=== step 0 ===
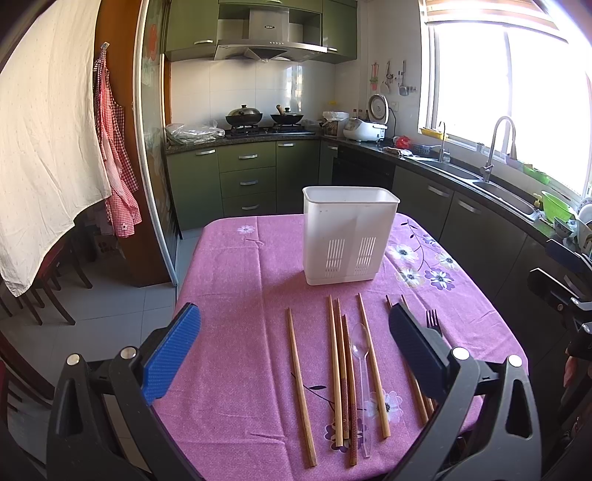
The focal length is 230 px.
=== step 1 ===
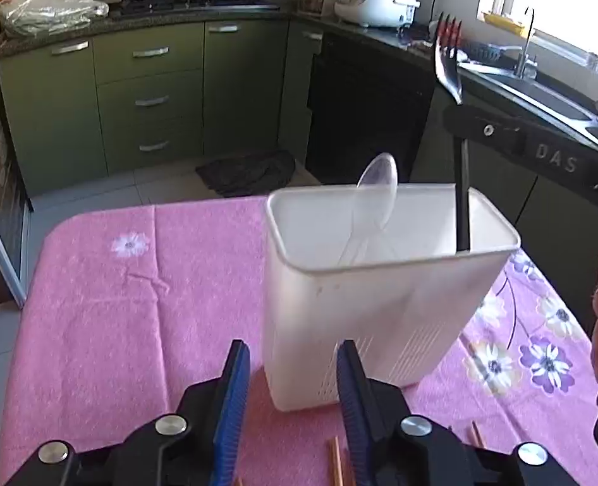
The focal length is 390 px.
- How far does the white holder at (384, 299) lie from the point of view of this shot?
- 19.5 cm
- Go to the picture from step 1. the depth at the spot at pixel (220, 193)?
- 175.0 cm
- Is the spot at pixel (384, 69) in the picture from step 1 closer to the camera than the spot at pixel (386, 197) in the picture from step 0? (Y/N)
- N
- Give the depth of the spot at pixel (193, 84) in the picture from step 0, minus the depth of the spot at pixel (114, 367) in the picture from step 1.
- 131.3 cm
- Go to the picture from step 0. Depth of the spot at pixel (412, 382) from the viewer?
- 22.6 cm
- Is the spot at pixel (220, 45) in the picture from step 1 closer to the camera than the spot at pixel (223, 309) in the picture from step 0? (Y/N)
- N
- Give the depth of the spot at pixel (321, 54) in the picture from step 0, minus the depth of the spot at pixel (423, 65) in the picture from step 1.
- 47.3 cm
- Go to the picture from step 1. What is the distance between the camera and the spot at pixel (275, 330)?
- 21.3 cm
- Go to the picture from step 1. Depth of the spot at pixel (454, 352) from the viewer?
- 33.2 cm
